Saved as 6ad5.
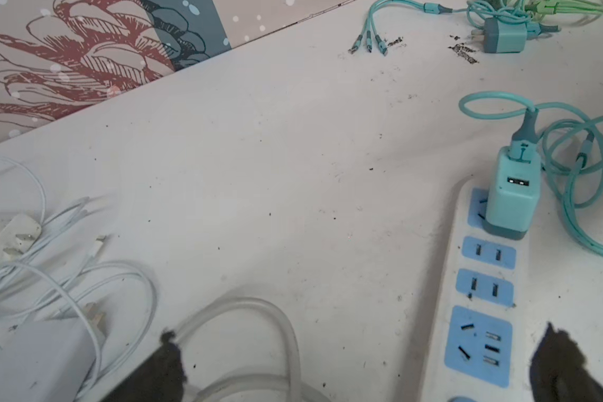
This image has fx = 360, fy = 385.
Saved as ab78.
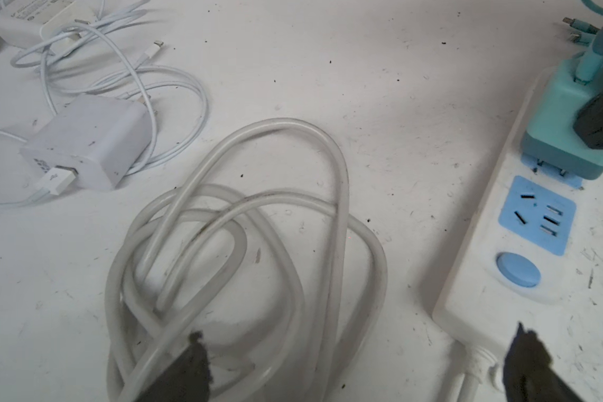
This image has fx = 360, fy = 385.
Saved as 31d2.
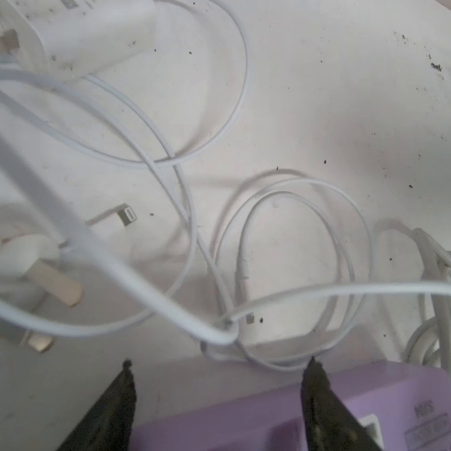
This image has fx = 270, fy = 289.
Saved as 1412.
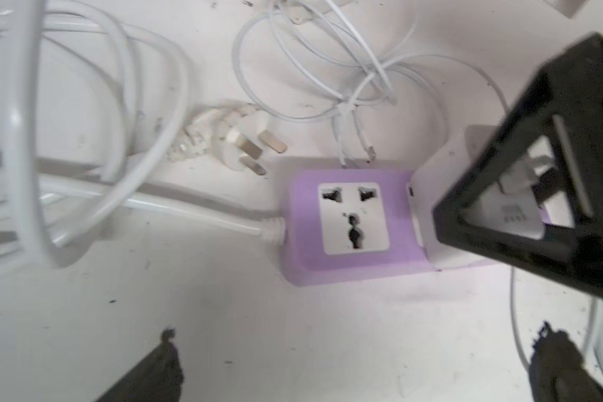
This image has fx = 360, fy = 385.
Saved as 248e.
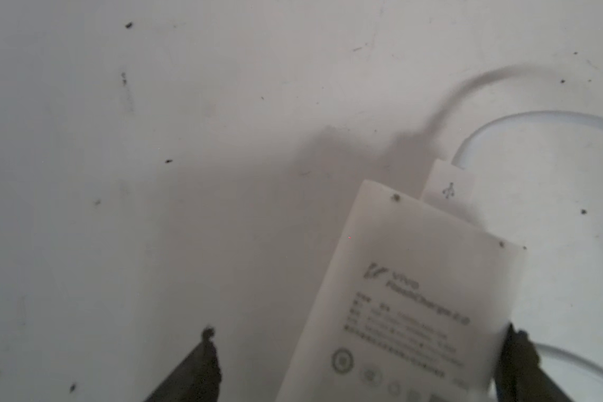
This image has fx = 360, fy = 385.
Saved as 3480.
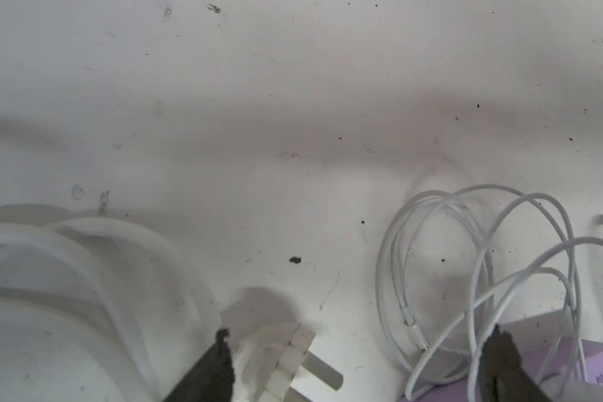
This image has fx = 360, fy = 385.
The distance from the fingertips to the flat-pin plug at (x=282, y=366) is 0.085 m.
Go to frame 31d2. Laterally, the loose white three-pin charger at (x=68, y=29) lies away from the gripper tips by 0.055 m left.
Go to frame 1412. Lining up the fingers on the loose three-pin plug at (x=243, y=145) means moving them 0.056 m left and 0.007 m up.
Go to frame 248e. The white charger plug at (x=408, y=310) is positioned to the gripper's right.
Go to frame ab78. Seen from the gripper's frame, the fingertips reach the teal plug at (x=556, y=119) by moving 0.102 m right, 0.023 m up and 0.101 m forward.
